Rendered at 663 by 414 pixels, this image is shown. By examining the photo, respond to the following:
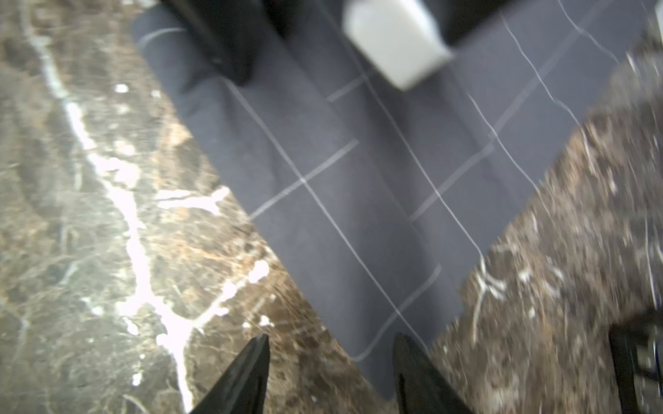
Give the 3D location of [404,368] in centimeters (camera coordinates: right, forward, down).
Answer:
(2.6, 8.0, 5.1)

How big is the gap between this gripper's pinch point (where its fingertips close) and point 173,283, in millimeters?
95

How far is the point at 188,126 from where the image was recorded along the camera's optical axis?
0.13 metres

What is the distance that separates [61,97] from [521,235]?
0.33 metres

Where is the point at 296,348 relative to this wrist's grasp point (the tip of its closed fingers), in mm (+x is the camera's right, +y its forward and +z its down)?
(-21, 49, 29)

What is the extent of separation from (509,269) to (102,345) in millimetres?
282

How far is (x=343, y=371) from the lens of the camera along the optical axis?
0.494 feet

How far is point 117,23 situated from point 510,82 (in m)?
0.29

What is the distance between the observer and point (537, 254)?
20.7 cm

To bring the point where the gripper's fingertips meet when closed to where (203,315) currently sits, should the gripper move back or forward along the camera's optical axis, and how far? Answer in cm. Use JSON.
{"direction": "forward", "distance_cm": 3.8}

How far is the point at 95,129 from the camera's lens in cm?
12.7

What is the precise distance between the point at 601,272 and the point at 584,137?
127 mm

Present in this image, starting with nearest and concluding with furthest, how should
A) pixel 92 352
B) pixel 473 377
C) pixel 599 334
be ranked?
pixel 92 352, pixel 473 377, pixel 599 334

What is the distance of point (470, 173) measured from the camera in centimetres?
18.8

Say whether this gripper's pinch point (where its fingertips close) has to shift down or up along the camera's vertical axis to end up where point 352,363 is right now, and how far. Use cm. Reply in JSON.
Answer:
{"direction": "down", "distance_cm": 4.3}

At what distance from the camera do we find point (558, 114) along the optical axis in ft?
0.74

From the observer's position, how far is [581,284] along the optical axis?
0.725 ft

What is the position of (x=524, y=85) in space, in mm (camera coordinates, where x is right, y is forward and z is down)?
(181, 213, -108)

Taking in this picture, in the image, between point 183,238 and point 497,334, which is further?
point 497,334

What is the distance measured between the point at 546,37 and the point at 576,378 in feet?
0.99

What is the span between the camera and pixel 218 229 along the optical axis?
0.454 feet

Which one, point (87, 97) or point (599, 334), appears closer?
point (87, 97)

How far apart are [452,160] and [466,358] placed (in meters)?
0.14

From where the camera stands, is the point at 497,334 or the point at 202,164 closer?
the point at 202,164

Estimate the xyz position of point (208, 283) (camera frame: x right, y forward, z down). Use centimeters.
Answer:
(-6.9, 13.5, 3.9)

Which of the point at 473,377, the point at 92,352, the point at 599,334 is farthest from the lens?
the point at 599,334

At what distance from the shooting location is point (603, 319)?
0.743ft
